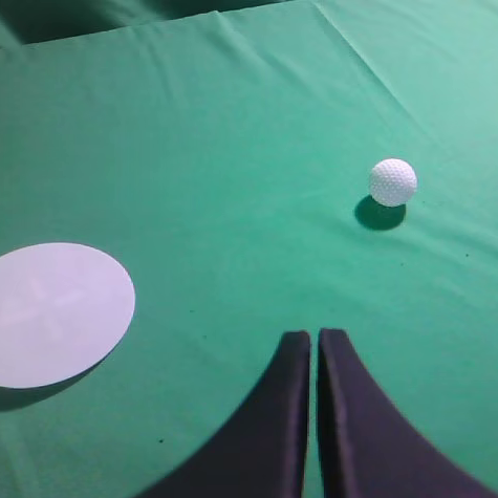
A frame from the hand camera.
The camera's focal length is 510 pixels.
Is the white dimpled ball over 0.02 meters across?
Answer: Yes.
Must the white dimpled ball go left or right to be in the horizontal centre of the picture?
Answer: Left.
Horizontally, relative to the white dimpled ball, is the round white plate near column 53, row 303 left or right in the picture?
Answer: Left.
